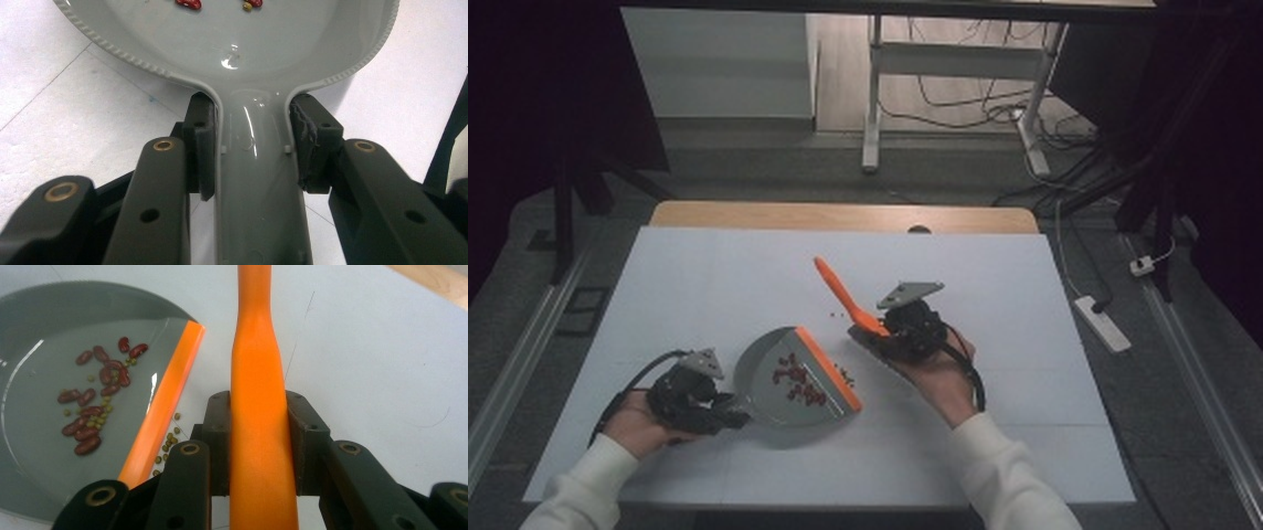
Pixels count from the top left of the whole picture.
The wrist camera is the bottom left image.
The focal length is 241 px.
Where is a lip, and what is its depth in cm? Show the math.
Position in the image: (166, 394)
Opposite edges: (152, 400), (175, 410)
Size in pixels = sqrt((175 - 152)^2 + (410 - 400)^2) = 25 px
True size ≈ 1.7 cm
Distance from the camera = focal length * true size / size in pixels = 241 * 1.7 / 25 = 16.4 cm
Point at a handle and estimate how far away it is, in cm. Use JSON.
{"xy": [257, 375], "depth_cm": 9.5}
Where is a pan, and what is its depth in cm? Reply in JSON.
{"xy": [43, 326], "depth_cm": 20.1}
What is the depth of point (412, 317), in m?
0.240
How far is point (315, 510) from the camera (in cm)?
15.4
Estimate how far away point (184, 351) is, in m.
0.199
